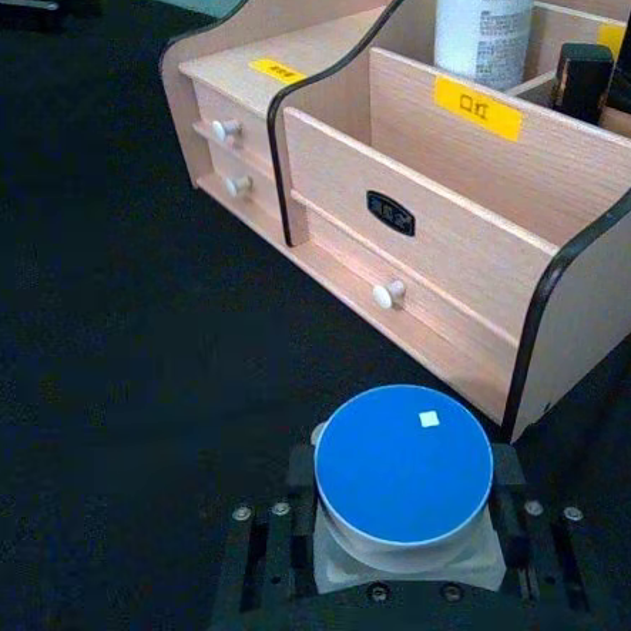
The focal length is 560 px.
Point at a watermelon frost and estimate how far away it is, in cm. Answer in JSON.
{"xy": [402, 462], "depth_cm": 14.1}
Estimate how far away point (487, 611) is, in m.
0.098
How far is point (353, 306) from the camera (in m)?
0.292
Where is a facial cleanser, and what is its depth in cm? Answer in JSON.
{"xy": [486, 12], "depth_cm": 24.1}
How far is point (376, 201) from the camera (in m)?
0.244
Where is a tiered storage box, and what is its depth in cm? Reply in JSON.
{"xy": [494, 190], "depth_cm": 26.6}
